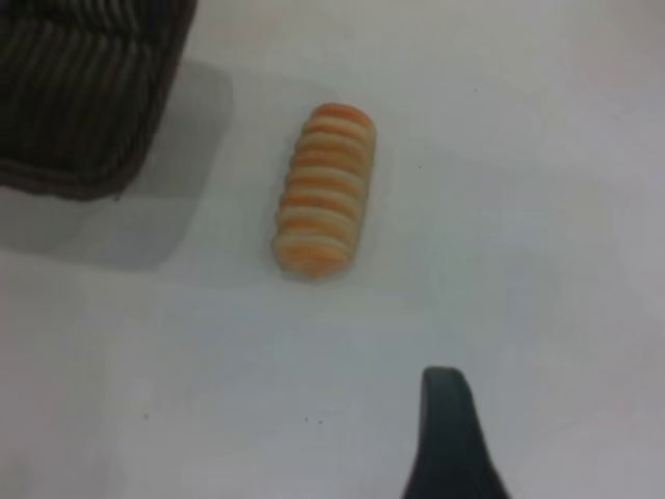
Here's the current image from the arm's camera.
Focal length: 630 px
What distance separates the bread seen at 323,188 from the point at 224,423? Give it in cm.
~18.0 centimeters
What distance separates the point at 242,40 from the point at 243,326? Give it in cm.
~27.6 centimeters
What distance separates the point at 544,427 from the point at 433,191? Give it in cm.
~19.7 centimeters
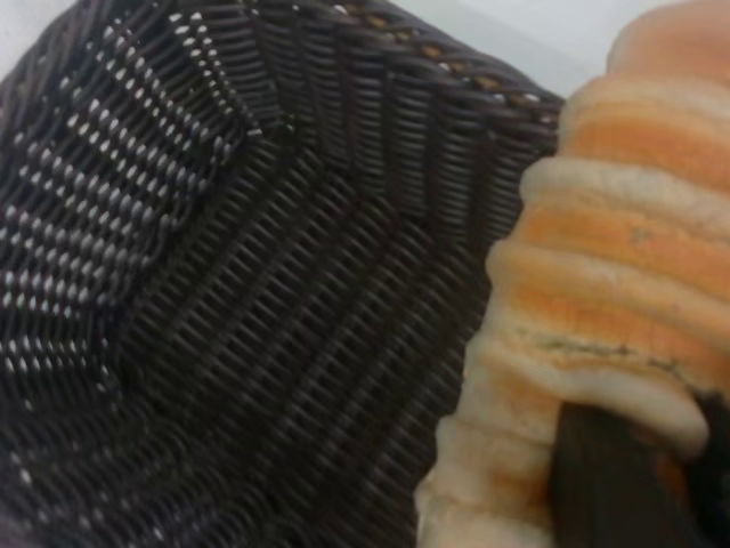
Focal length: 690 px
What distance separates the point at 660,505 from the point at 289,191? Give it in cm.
~30.6 centimeters
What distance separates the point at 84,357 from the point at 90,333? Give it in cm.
~1.3 centimeters
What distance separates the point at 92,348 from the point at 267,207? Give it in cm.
~11.9 centimeters
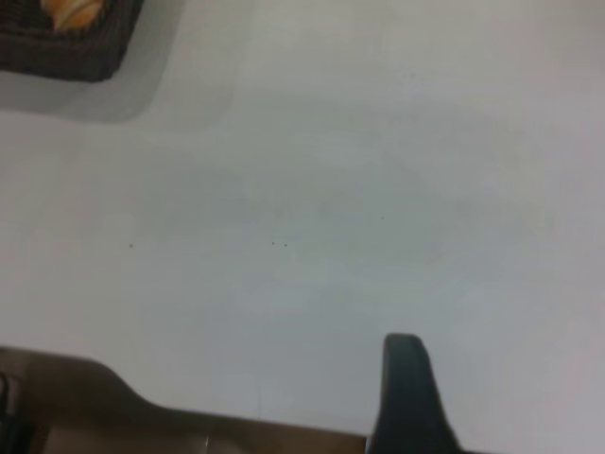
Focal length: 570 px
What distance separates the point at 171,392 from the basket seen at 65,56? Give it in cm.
~25.7 centimeters
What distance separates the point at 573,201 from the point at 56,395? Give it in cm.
~41.4 centimeters
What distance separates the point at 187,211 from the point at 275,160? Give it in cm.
~8.2 centimeters
